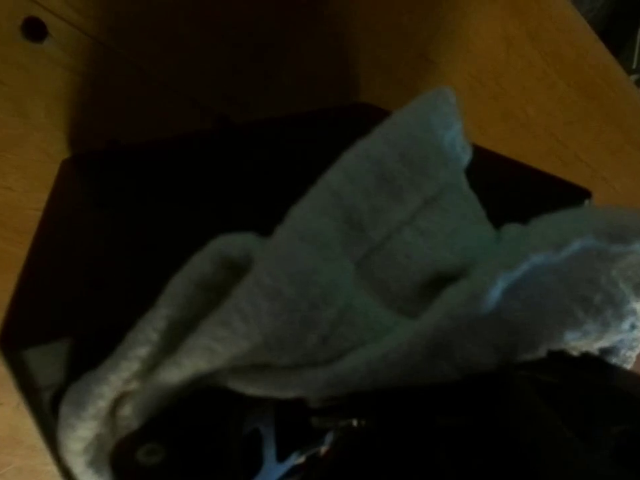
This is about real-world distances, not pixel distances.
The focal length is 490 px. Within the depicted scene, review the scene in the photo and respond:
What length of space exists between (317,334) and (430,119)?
45mm

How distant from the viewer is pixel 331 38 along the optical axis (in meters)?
0.216

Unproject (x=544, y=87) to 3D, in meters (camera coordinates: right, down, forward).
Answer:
(0.118, -0.081, 0.265)

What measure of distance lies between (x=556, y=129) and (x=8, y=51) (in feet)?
0.880

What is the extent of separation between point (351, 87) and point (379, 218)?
0.502 feet

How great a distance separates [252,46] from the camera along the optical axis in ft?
0.677

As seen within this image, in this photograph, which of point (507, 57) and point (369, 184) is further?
point (507, 57)

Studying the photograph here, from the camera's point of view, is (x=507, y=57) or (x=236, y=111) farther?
(x=507, y=57)

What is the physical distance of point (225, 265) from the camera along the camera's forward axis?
0.093m

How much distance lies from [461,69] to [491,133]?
0.041m

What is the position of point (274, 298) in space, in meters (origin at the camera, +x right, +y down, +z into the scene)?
(-0.008, 0.010, 0.087)

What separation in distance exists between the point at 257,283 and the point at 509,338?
49 mm

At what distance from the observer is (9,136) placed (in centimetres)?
18.8

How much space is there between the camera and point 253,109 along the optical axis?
21.8 cm

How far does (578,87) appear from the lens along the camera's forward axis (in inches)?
10.72

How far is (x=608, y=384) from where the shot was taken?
10.5cm

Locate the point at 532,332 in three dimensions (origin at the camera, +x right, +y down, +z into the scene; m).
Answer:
(0.041, 0.018, 0.096)

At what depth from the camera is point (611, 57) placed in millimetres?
272

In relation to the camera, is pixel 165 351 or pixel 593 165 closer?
pixel 165 351

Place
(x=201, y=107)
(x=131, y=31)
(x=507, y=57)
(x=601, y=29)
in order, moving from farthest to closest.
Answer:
(x=601, y=29) > (x=507, y=57) > (x=201, y=107) > (x=131, y=31)

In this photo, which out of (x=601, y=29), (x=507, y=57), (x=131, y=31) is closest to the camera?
(x=131, y=31)

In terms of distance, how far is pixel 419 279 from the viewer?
93 mm

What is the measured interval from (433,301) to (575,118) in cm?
23.8
